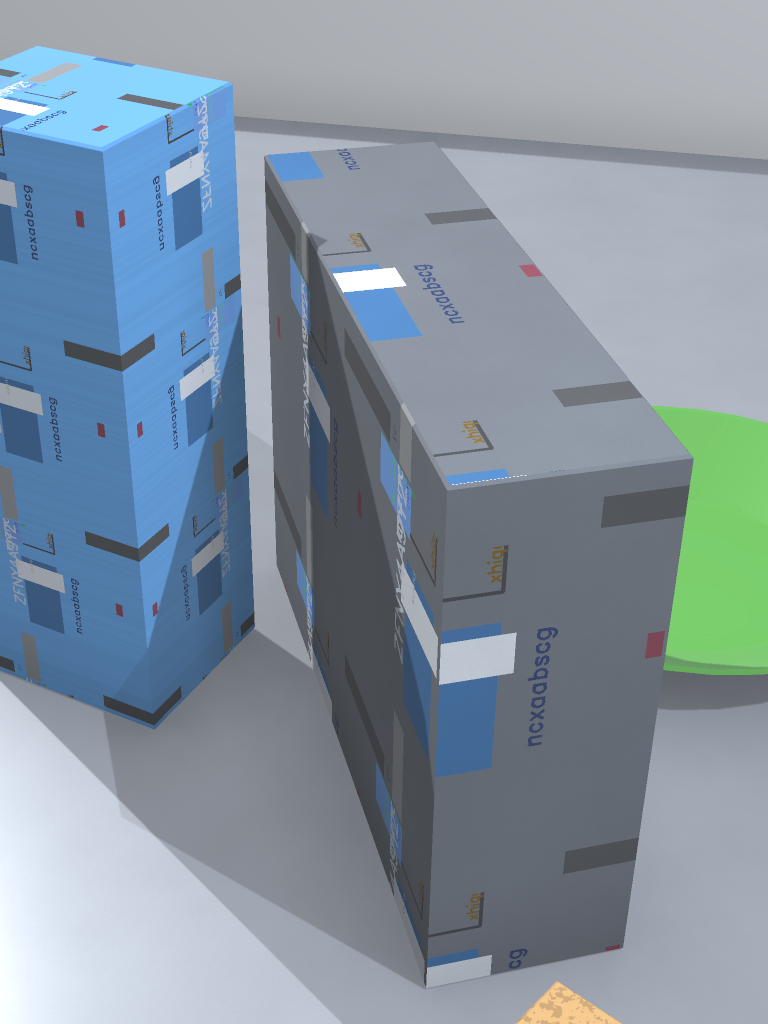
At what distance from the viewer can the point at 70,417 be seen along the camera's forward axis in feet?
1.524

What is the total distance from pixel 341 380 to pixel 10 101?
12.3 cm

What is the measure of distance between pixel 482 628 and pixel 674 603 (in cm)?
22.9

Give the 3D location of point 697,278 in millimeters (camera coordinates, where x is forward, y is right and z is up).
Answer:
(827, 167, 125)

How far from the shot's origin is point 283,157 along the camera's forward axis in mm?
507

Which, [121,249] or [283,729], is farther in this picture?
[283,729]

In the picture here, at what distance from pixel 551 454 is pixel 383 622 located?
91 millimetres

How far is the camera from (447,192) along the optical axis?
0.484 m

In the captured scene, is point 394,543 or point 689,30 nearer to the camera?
point 394,543

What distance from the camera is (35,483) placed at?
48.7 centimetres

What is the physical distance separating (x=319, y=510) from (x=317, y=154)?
0.118m

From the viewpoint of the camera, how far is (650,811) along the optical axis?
0.492 m

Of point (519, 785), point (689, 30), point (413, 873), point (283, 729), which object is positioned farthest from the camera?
point (689, 30)

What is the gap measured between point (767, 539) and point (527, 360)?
25.6cm

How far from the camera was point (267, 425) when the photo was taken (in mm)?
691

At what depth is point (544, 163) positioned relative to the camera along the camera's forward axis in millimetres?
966

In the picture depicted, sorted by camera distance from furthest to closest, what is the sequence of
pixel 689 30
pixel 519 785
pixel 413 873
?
pixel 689 30 → pixel 413 873 → pixel 519 785

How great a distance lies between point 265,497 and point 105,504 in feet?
0.556

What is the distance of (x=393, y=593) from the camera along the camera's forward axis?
0.407 meters

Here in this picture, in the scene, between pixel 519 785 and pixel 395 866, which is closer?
pixel 519 785

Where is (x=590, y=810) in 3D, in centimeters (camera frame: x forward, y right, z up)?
(40.9, 5.5, -7.9)

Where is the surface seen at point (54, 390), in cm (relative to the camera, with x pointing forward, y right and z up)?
(46.2, -9.8, 3.6)

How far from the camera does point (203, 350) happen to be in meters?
0.482
